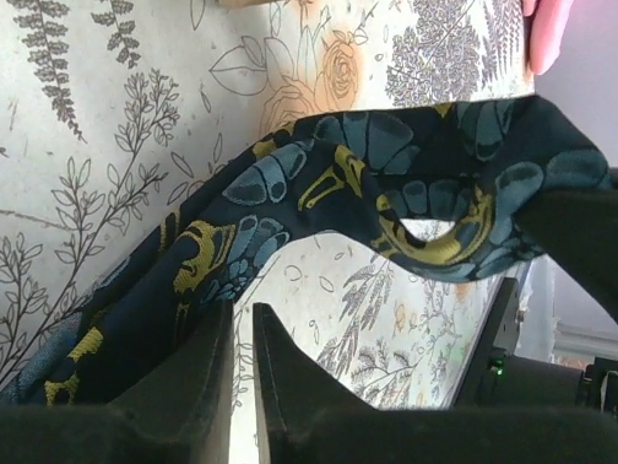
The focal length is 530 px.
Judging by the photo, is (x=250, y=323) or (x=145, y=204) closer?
(x=145, y=204)

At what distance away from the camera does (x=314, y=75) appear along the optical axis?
0.185m

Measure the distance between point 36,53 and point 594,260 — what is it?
12.4cm

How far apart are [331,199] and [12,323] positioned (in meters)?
0.083

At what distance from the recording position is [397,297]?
26.7 cm

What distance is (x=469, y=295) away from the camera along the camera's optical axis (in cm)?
37.9

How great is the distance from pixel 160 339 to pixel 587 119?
573mm

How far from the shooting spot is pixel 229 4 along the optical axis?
5.45 inches

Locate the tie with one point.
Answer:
(307, 178)

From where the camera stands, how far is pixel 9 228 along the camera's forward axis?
0.096 metres

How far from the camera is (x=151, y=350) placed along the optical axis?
0.115m

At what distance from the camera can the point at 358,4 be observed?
20.9 cm

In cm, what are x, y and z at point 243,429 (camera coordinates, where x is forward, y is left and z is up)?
(16.6, 2.1, -6.3)

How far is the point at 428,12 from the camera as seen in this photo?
27.0 centimetres

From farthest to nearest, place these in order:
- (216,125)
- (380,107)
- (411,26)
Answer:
(411,26) → (380,107) → (216,125)

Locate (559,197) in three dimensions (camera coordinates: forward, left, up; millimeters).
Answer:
(117, -52, 7)

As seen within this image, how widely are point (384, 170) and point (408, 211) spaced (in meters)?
0.012

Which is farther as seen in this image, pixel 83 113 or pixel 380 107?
pixel 380 107
